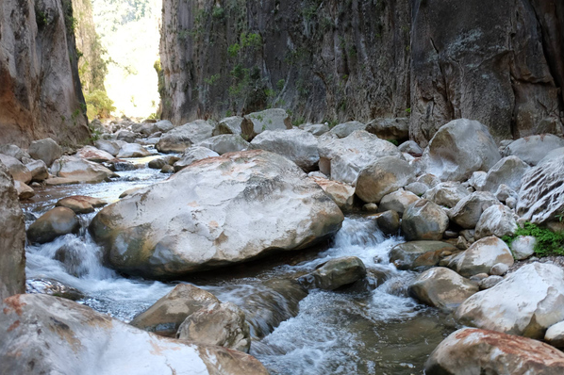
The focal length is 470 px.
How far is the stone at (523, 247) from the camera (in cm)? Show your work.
Opposite edges: (510, 245), (536, 245)
Physical size ~ 25.4 cm
Size in pixels = 536 - 510 = 26 px
Depth = focal length * physical size / size in pixels = 470 * 25.4 / 26 = 459.2 cm
